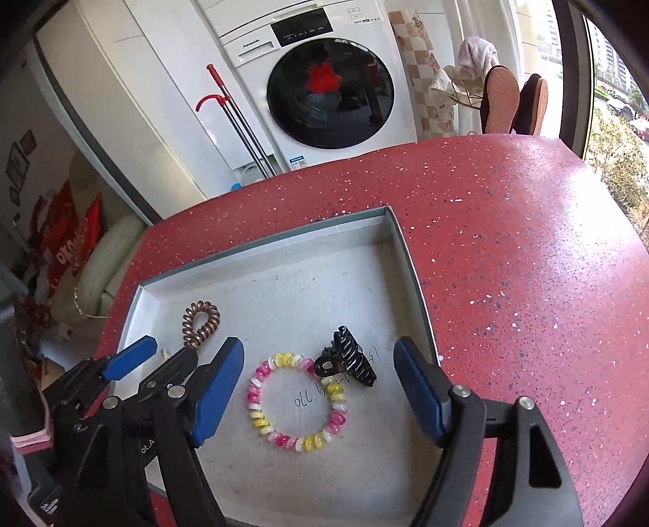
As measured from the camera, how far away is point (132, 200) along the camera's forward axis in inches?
32.25

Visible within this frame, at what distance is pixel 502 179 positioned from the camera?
195 mm

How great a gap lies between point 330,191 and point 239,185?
0.908 metres

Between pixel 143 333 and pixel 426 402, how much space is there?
294 millimetres

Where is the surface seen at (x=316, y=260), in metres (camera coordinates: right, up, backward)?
(-0.001, 0.014, -0.212)

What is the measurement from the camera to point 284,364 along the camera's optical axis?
0.161 meters

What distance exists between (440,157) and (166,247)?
0.413 m

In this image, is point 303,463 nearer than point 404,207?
Yes

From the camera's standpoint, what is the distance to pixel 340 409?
0.132m

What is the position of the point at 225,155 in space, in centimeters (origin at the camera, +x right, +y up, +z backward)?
(-43.0, 56.9, -100.9)

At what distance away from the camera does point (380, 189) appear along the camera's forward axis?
24.4cm

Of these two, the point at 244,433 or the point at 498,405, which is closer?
the point at 498,405

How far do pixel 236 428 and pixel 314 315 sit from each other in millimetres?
105

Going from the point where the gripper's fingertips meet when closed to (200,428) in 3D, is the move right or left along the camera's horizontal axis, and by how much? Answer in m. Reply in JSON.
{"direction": "left", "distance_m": 0.038}

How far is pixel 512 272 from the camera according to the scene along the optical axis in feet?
0.481

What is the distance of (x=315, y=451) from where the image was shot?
127mm

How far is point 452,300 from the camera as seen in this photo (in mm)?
156

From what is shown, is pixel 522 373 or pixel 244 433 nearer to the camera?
pixel 522 373

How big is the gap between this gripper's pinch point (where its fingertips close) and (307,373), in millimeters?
40

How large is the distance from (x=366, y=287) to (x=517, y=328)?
117 millimetres

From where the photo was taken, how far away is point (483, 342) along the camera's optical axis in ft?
0.432

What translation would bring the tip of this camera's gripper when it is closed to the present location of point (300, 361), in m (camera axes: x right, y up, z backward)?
(-0.013, -0.020, -0.031)

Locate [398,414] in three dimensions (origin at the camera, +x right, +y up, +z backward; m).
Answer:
(0.047, -0.080, -0.125)

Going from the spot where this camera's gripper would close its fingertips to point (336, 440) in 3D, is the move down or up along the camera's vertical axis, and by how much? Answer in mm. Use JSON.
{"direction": "down", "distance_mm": 62}

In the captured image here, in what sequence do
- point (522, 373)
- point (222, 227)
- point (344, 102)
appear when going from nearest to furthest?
point (522, 373), point (222, 227), point (344, 102)

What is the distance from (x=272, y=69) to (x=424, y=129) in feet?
2.321

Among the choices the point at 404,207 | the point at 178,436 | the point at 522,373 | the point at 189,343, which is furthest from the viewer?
the point at 404,207
